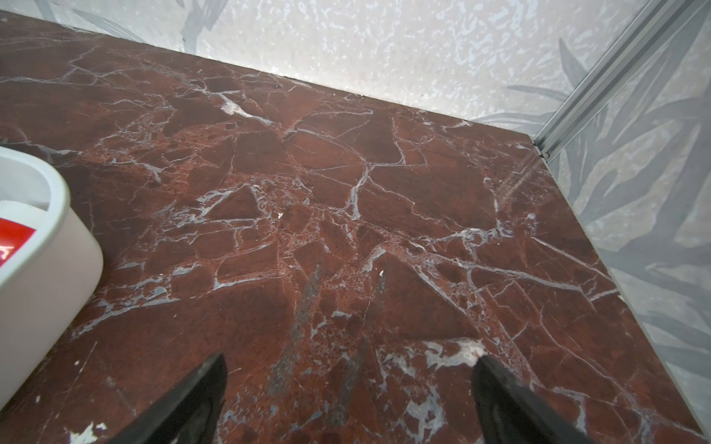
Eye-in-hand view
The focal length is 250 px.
**Looking at the image, is the white storage box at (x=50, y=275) situated on the gripper's left or right? Answer in a sentence.**
To reach the white storage box, the hand has to go left.

**As viewed from the wrist camera, by how much is the white storage box above or below the gripper's line? Answer in a sentence.**
From the hand camera's perspective, the white storage box is offset from the gripper centerline by 0.9 cm up.

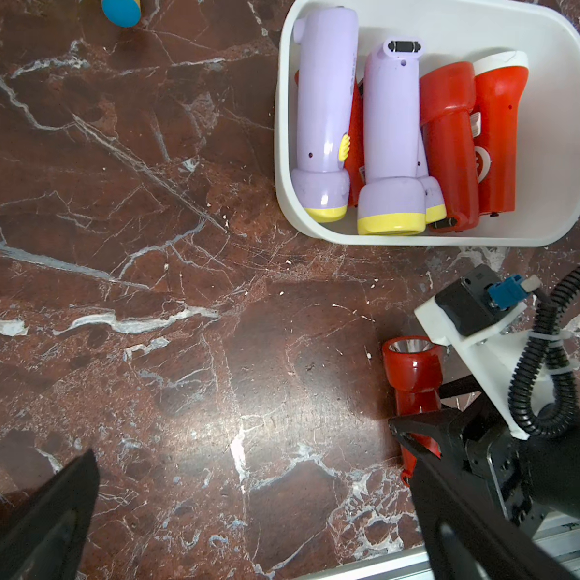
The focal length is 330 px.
**Looking at the image, is the white storage box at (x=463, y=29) situated on the gripper's left or right? Answer in a sentence.**
To reach the white storage box, the hand has to go right.

**As viewed from the wrist camera, by how much is the lilac flashlight at (x=328, y=31) above or below the gripper's line? Answer in a sentence.**
From the hand camera's perspective, the lilac flashlight at (x=328, y=31) is offset from the gripper centerline by 12.9 cm up.

